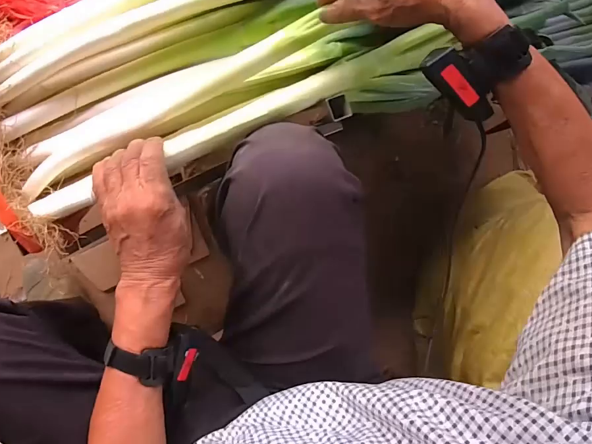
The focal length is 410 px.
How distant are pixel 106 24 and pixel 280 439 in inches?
18.03

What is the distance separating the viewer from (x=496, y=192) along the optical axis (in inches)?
39.78

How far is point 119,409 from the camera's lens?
12.64 inches

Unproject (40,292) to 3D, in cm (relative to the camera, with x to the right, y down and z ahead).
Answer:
(-46.2, 12.2, 62.0)

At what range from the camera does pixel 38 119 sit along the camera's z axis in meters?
0.374

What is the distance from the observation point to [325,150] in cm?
35.2

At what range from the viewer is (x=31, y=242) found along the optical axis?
0.339 m

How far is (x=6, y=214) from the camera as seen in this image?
31.9cm

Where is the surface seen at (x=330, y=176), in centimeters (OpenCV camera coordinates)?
(2.9, -3.9, 34.6)

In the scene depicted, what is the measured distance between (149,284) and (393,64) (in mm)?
339

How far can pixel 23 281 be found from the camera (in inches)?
24.33

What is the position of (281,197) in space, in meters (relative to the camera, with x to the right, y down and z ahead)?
(-0.012, -0.020, 0.337)

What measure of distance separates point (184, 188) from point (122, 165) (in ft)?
1.299

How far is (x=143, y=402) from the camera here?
32.9 centimetres

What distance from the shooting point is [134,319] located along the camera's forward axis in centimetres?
34.4
